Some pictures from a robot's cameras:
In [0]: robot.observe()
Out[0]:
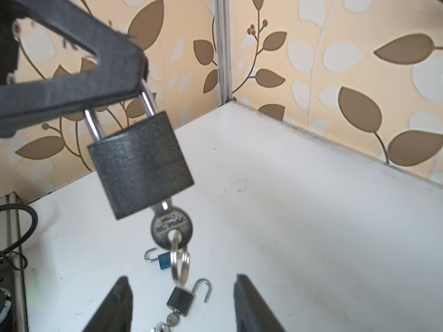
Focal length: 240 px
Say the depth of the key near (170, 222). about 9.0cm
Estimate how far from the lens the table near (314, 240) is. about 44.4cm
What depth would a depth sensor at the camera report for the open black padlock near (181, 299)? about 36.1cm
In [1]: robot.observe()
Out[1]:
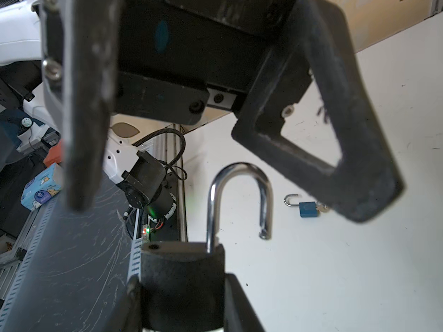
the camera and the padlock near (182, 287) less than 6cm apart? no
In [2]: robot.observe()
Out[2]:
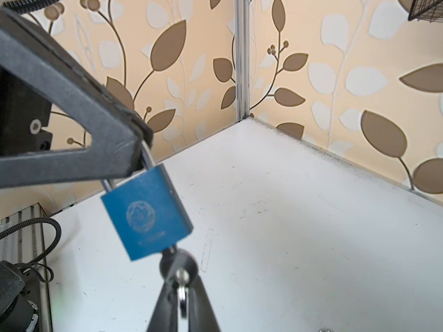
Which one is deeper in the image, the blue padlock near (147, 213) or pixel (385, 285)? pixel (385, 285)
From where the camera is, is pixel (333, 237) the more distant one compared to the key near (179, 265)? yes
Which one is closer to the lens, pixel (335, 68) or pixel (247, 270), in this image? pixel (247, 270)
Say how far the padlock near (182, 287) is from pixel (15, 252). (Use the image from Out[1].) about 79.3cm
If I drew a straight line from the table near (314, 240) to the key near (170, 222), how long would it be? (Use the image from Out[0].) about 40.5cm
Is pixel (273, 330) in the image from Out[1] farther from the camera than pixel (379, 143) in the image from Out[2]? no
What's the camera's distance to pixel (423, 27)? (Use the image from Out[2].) about 47.2cm
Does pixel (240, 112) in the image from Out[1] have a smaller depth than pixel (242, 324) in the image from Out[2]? yes
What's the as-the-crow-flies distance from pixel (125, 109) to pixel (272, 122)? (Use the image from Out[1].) about 7.1cm
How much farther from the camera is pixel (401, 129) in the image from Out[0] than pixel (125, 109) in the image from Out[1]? 45.0cm
